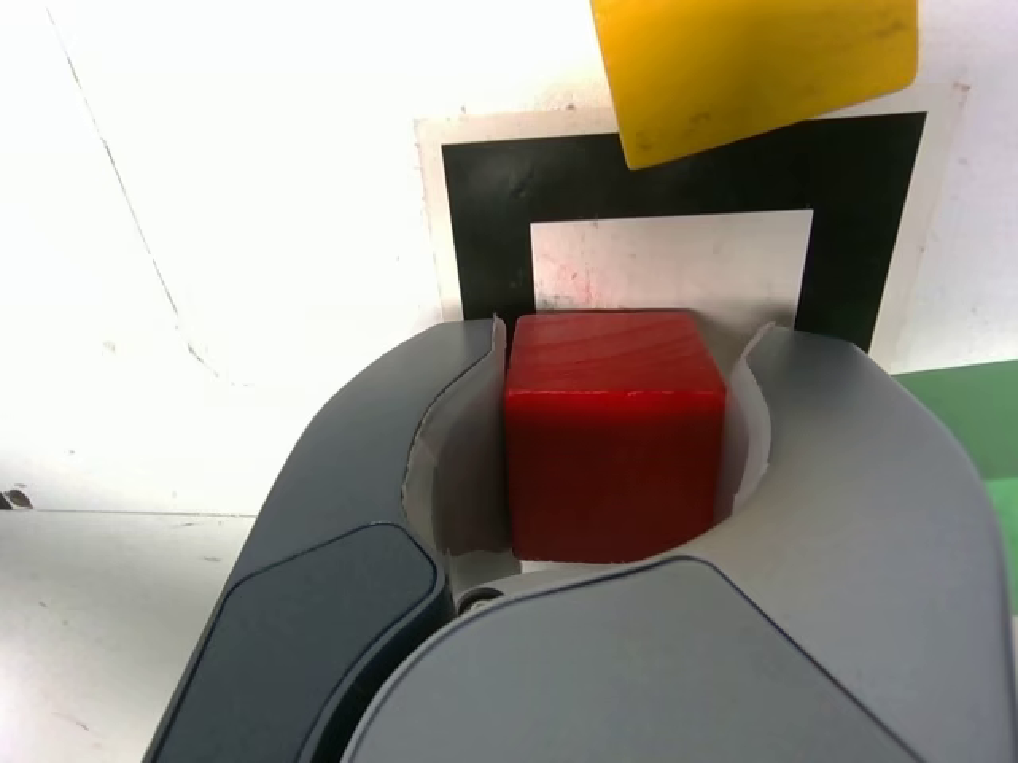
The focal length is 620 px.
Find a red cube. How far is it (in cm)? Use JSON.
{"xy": [613, 393], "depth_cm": 11.0}
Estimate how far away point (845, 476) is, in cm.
7.3
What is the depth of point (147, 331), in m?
0.169
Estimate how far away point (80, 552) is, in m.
0.222
